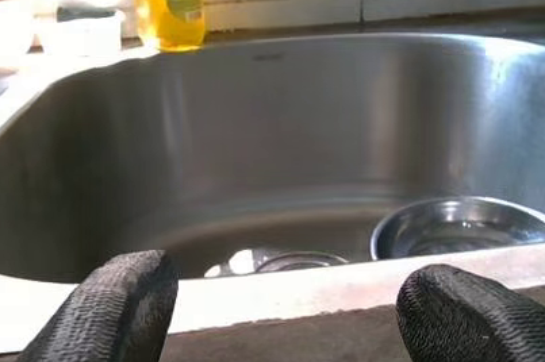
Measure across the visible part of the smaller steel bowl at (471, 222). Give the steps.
Actual span: about 14.6 cm
Endpoints: (374, 233), (542, 214)
Span in pixels = sqrt((542 - 374)^2 + (233 - 214)^2) = 169 px
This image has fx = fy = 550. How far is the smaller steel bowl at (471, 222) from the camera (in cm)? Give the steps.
Depth = focal length * actual span / span in pixels = 550 * 14.6 / 169 = 47.5 cm
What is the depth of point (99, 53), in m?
0.529
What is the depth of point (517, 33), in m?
0.531
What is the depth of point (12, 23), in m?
0.500
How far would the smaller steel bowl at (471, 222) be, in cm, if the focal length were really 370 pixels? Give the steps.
Depth = focal length * actual span / span in pixels = 370 * 14.6 / 169 = 32.0 cm
